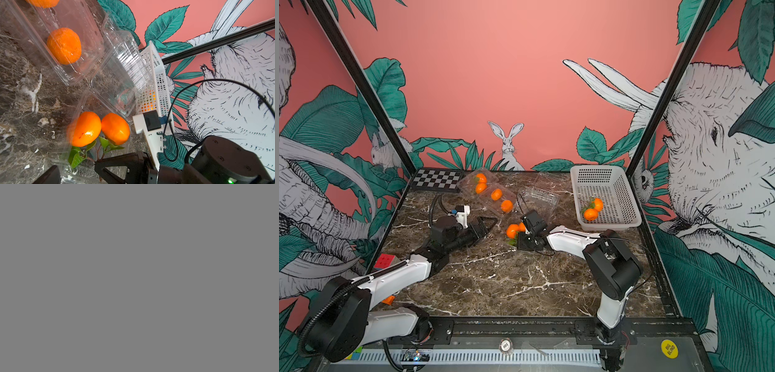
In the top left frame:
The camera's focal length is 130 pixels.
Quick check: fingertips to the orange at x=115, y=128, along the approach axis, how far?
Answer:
Around 0.109 metres forward.
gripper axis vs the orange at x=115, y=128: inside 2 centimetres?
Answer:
Nope
